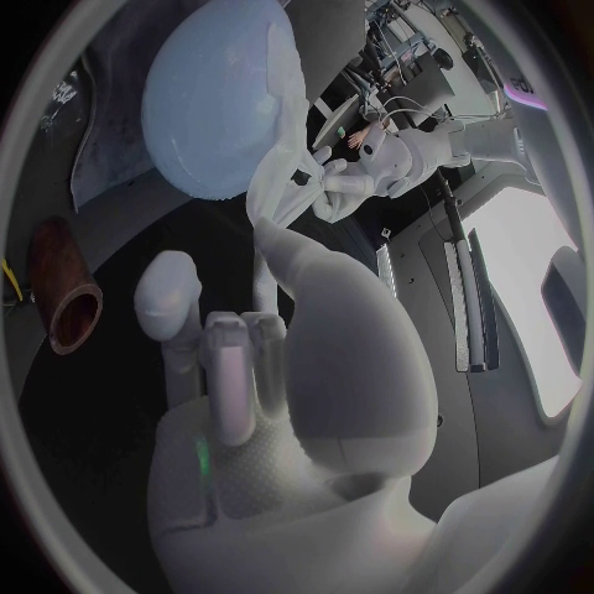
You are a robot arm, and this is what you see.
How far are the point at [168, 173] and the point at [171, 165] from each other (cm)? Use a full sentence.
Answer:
Measured in 3D, the distance from the point at [168, 173] to the point at [171, 165] is 1.3 cm.
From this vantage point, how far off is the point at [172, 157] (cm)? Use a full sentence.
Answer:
Along the camera's viewing axis, the point at [172, 157] is 12.0 cm out.
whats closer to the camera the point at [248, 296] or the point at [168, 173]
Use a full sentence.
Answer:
Of the point at [248, 296] and the point at [168, 173], the shallower in depth is the point at [168, 173].
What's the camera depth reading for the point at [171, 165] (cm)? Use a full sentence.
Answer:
The camera is separated from the point at [171, 165] by 12.7 cm.
